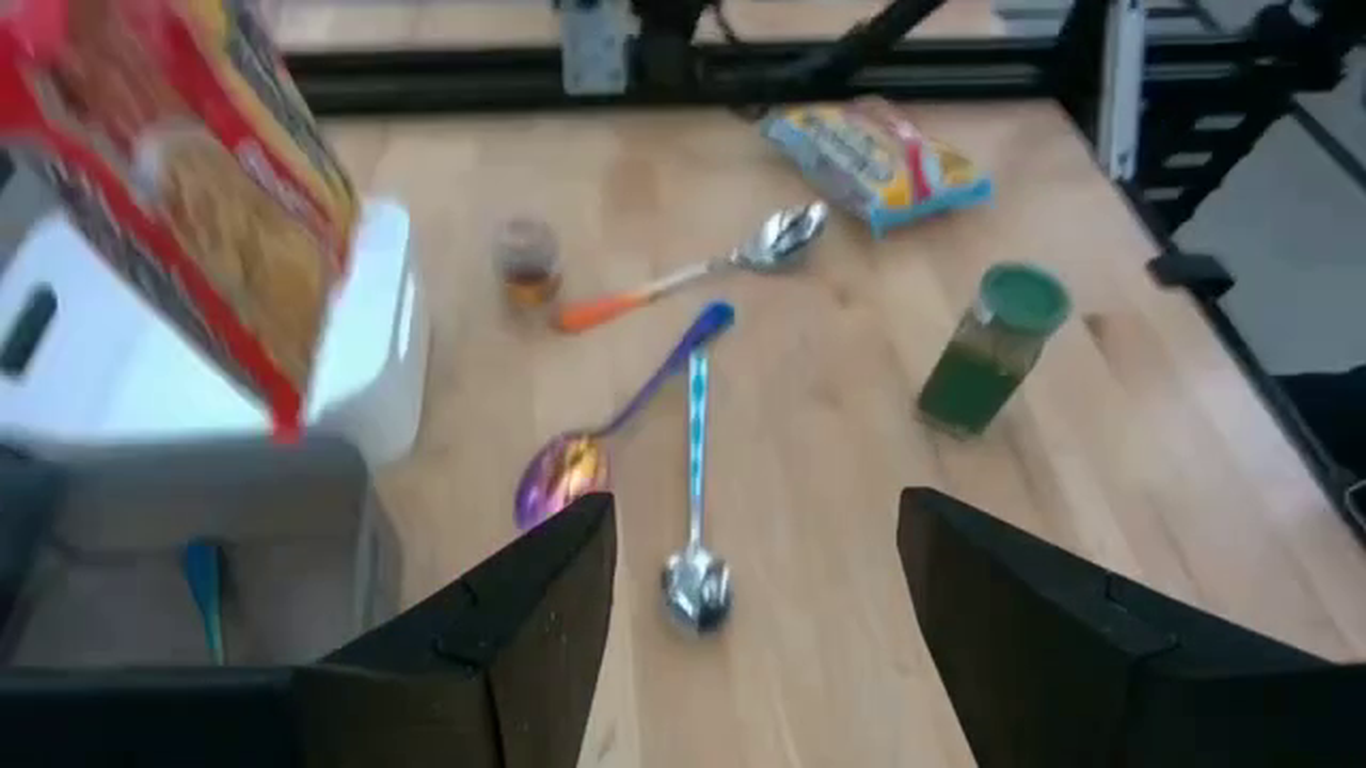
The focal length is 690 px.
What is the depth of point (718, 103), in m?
0.583
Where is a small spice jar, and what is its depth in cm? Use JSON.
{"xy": [1017, 312], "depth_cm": 33.7}
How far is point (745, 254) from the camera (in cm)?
48.5
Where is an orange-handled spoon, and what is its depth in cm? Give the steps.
Pixel: (775, 248)
Endpoints: (575, 332), (825, 221)
Apparent span = sqrt((825 - 575)^2 + (332 - 221)^2) = 274 px
Real span: about 18.8 cm
Depth = focal length * real span / apparent span = 690 * 18.8 / 274 = 47.3 cm
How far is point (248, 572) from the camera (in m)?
0.350
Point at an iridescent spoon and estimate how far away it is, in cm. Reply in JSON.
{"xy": [566, 470], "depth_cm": 38.0}
